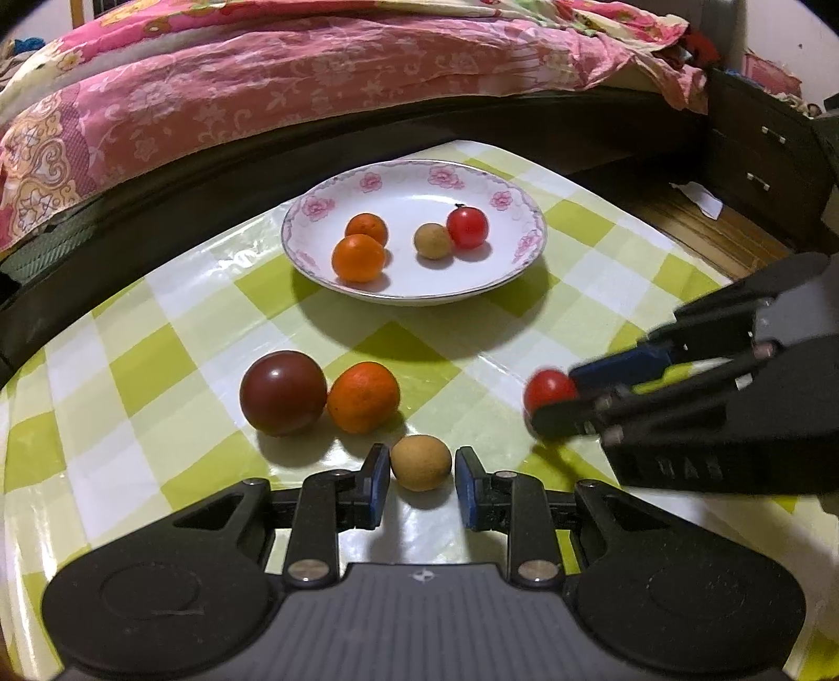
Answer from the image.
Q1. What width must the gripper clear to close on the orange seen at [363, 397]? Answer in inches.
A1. About 1.4 in.

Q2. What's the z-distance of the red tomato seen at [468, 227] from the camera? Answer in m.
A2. About 0.251 m.

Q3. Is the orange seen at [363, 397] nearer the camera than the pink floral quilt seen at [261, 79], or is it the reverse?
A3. The orange.

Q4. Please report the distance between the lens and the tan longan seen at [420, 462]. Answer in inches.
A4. About 5.9 in.

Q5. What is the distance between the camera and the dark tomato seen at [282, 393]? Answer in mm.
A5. About 162 mm.

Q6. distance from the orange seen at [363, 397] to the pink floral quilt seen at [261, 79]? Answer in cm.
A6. About 28.0 cm.

